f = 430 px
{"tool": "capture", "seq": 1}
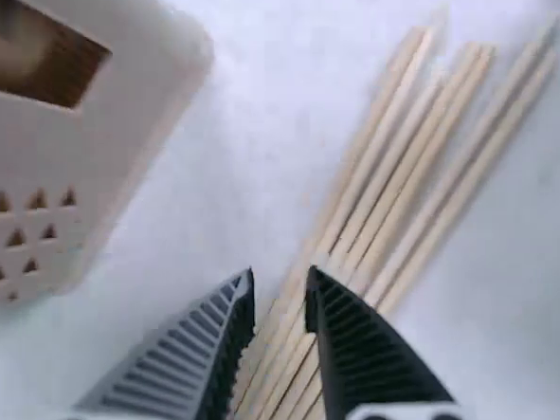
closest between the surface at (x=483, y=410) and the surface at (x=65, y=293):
surface at (x=483, y=410)
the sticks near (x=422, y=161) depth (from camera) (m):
0.167
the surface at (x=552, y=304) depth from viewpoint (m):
0.165
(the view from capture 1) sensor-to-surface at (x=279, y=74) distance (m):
0.174
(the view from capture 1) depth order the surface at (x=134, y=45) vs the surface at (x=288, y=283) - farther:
surface at (x=288, y=283)
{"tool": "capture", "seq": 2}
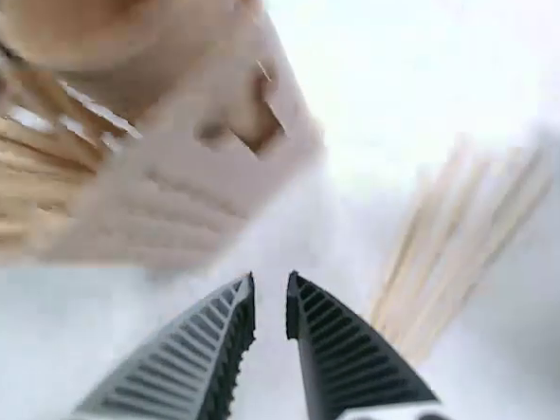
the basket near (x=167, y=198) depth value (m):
0.208
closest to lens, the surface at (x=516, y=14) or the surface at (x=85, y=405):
surface at (x=85, y=405)
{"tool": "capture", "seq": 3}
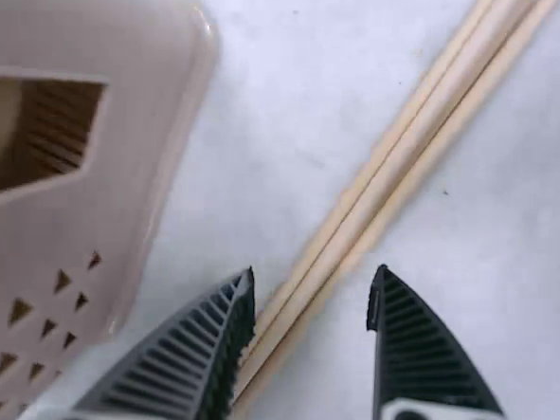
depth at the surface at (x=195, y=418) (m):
0.082
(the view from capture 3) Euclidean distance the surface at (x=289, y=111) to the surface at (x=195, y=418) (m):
0.092
